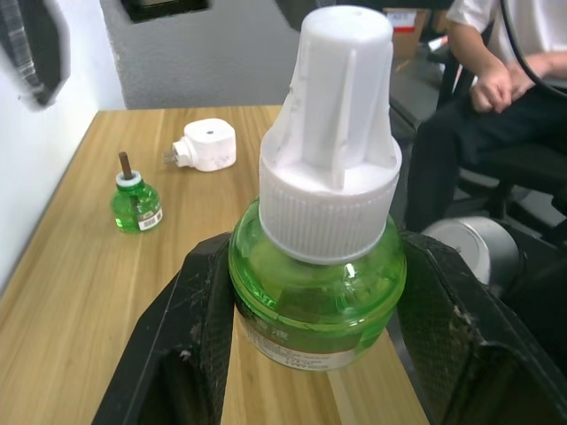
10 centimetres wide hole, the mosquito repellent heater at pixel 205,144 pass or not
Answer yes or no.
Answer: yes
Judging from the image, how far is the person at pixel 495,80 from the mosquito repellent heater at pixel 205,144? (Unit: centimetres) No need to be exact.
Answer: 79 centimetres
